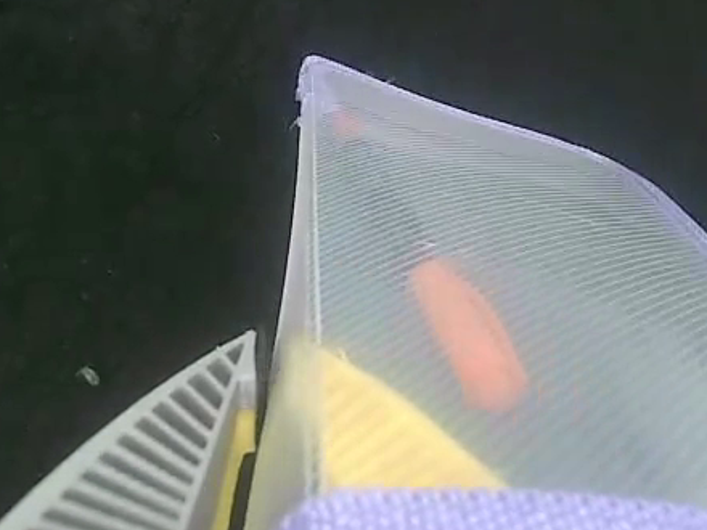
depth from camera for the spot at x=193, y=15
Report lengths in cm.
It's about 23.8 cm away.
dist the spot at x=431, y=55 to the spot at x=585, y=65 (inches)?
2.4 in
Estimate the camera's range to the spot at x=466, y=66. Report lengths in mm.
Estimated at 262 mm.
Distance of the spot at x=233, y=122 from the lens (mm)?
Somewhere near 240 mm.
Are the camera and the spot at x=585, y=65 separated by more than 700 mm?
nope
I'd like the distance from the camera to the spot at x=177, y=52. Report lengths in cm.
Looks like 23.6 cm.
